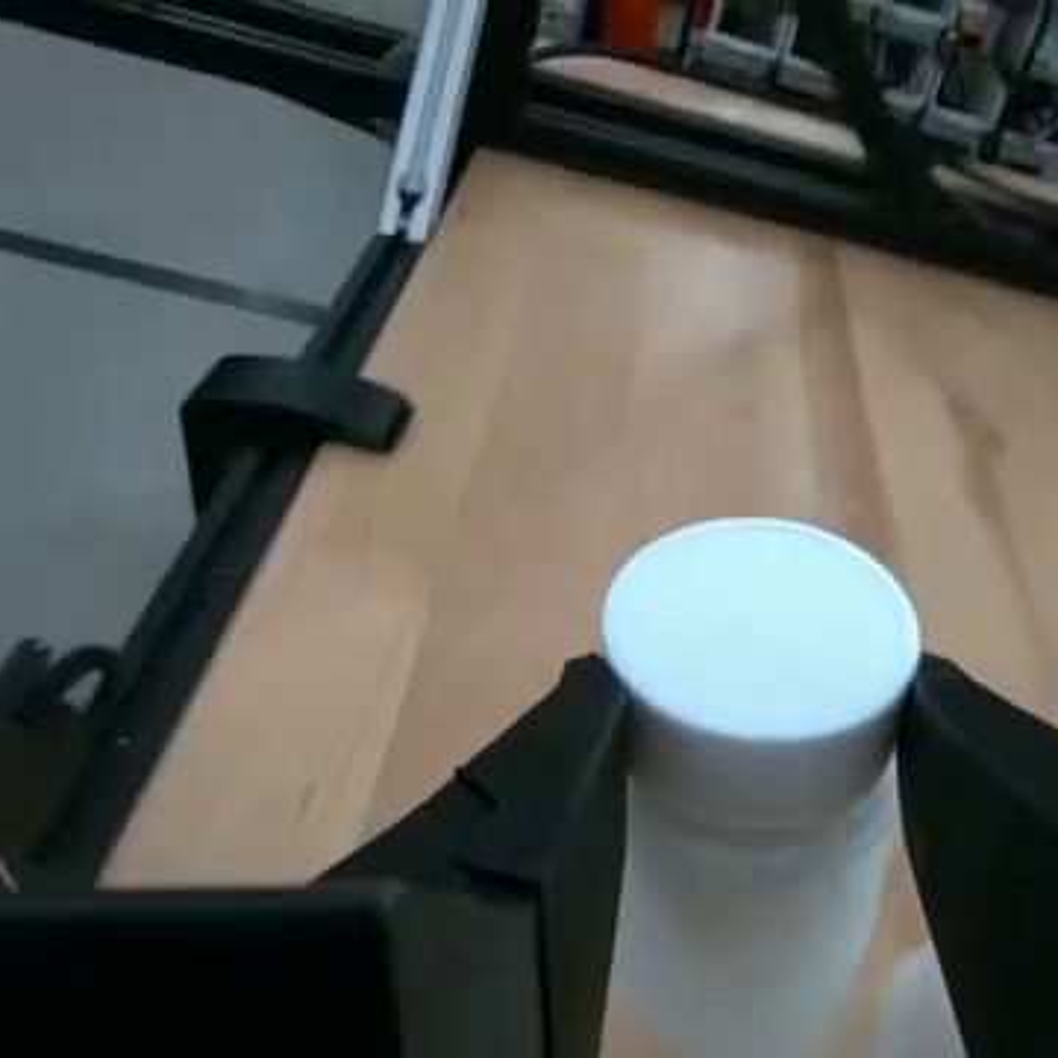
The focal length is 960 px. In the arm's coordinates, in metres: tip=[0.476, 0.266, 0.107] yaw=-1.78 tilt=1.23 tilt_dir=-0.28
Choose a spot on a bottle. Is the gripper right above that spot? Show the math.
Bottle: pixel (759, 621)
Spot straight below the gripper: (754, 694)
Gap right in the image ~ -0.002 m
Gap up in the image ~ 0.003 m
Image right, in the arm's axes = (cos(yaw), sin(yaw)) = (cos(-1.78), sin(-1.78)) = (-0.208, -0.978)
Image up, in the arm's axes = (-sin(yaw), cos(yaw)) = (0.978, -0.208)
Move = gap right * image right + gap up * image up = -0.002 * (-0.208, -0.978) + 0.003 * (0.978, -0.208) = (0.003, 0.001) m
Goal = tip + move = (0.476, 0.266) + (0.003, 0.001) = (0.479, 0.267) m
Length of the move = sqrt(0.003**2 + 0.001**2) = 0.003 m
Lined up (within 0.02 m)? 0.003 < 0.02, so yes
